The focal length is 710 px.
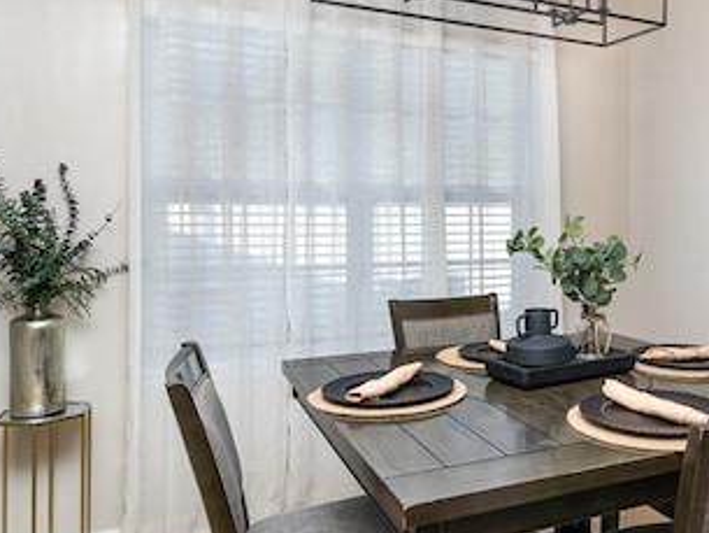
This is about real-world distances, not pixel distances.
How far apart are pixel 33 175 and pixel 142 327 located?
67cm

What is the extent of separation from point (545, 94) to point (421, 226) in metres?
0.89

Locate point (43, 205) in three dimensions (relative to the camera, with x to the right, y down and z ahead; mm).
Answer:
(-1063, -222, 2753)

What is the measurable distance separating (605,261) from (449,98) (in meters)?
1.52

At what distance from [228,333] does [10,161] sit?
0.99m

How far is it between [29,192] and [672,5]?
2.99 meters

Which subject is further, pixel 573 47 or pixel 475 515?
pixel 573 47

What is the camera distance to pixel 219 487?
1.49 meters

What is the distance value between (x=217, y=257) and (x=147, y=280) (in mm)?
262

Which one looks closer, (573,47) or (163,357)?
(163,357)

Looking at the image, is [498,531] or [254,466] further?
[254,466]

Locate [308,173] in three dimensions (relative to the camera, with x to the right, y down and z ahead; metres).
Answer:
(-0.17, -0.39, 3.01)

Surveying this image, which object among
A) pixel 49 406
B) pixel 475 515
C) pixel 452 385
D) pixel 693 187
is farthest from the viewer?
pixel 693 187

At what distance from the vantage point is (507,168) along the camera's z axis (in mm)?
3300

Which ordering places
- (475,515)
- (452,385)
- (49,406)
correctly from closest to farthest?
(475,515), (452,385), (49,406)

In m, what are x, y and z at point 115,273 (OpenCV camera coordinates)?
(-0.88, 0.02, 2.93)

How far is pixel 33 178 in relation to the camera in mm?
2853

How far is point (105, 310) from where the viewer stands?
2952 millimetres

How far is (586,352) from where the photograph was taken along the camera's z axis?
2054 mm

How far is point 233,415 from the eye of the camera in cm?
302

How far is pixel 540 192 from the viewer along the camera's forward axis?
131 inches

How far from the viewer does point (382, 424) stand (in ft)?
5.41

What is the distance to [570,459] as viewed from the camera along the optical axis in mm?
1345
